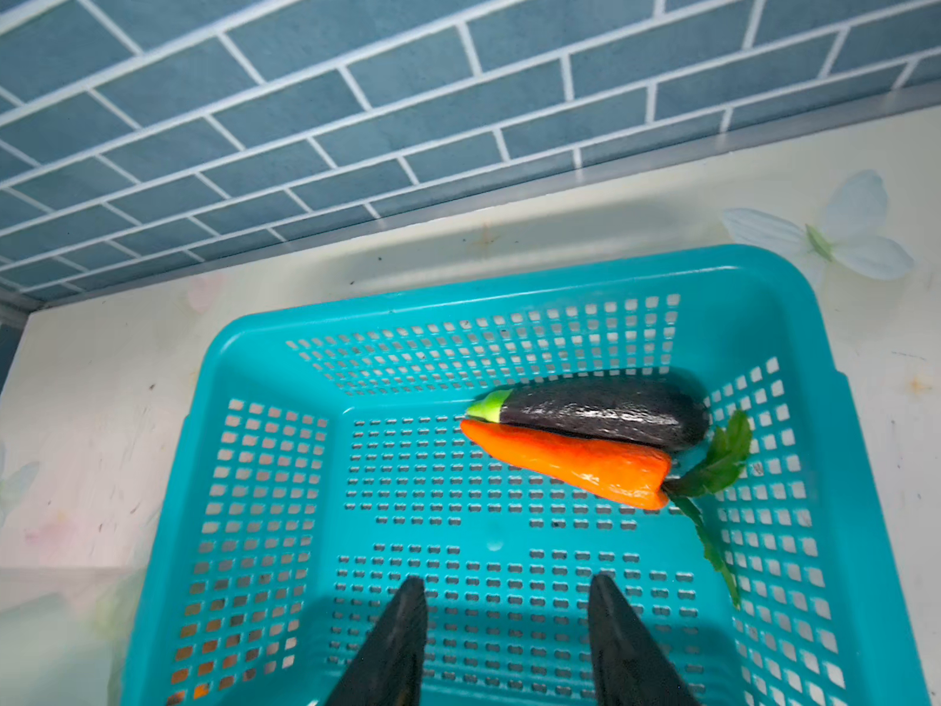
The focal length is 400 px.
1. To get farther from the orange carrot, which way should the gripper slide sideways in the camera's view, left or right?
left
2. Is the eggplant neither left of the centre nor in the exact middle of the photo?
yes
3. To approach the eggplant from its side facing toward the gripper, should you come in from the right or left, in the camera's view?
left
